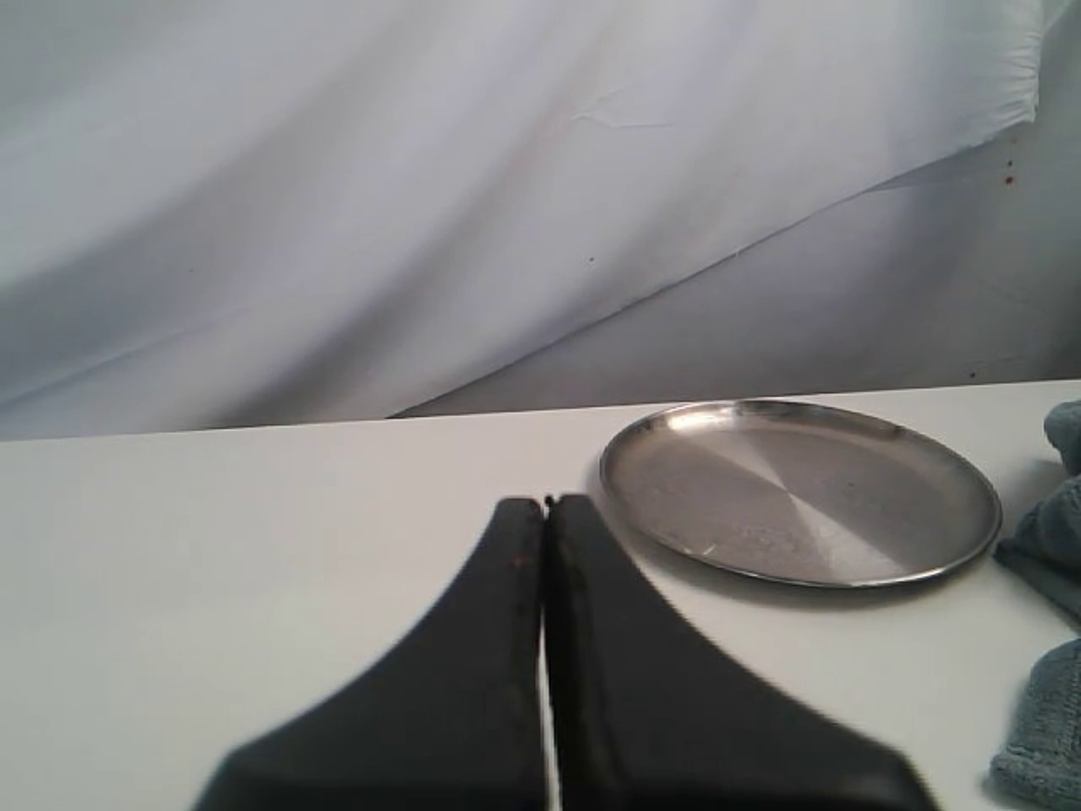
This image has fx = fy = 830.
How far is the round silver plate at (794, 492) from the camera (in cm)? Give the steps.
Real size: about 19.6 cm
Edges: (598, 460), (998, 526)
Apparent size = sqrt((998 - 598)^2 + (526 - 460)^2) = 405 px
Distance = focal length * real size / apparent size = 830 * 19.6 / 405 = 40.2 cm
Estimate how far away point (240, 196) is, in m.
0.637
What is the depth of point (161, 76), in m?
0.591
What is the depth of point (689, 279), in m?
0.737
